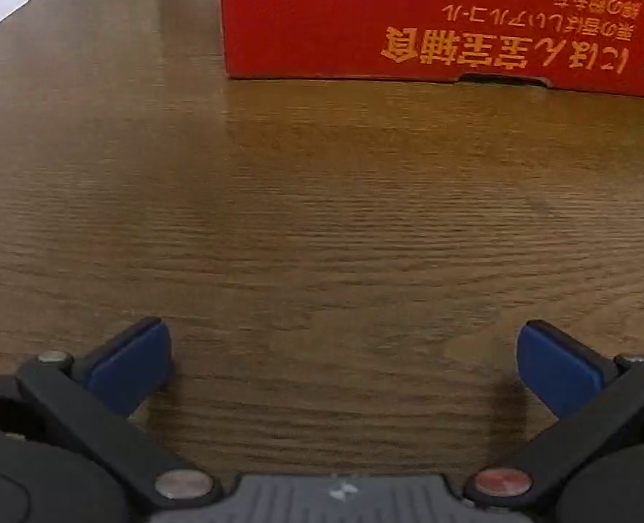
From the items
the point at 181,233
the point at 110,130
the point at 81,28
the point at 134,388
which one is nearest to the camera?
the point at 134,388

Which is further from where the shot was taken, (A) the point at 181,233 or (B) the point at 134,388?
(A) the point at 181,233

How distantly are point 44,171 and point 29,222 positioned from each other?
3.6cm

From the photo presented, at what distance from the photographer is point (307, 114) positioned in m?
0.260

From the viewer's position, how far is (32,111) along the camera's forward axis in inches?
10.37

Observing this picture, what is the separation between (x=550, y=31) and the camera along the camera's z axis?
0.262m

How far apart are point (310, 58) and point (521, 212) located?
141 mm

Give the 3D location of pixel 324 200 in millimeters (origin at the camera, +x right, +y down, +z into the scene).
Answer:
(1, -24, 213)

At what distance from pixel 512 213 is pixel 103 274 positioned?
6.20 inches

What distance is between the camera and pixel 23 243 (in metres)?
0.190

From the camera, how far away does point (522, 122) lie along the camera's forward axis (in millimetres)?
263

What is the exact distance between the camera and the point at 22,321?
164 millimetres

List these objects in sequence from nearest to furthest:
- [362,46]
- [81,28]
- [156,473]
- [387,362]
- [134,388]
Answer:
[156,473]
[134,388]
[387,362]
[362,46]
[81,28]

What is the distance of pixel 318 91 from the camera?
0.913 feet

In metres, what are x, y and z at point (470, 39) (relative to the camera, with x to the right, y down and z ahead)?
(0.080, -0.118, 0.268)

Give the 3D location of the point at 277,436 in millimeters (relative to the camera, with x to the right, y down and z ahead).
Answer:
(-12, 48, 142)

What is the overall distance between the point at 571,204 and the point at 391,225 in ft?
0.268

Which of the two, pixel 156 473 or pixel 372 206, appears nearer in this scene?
pixel 156 473

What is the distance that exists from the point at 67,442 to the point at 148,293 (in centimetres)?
10.3

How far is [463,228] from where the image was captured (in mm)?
203

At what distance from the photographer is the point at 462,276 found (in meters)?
0.184

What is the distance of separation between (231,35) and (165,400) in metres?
0.195

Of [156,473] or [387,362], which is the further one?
[387,362]
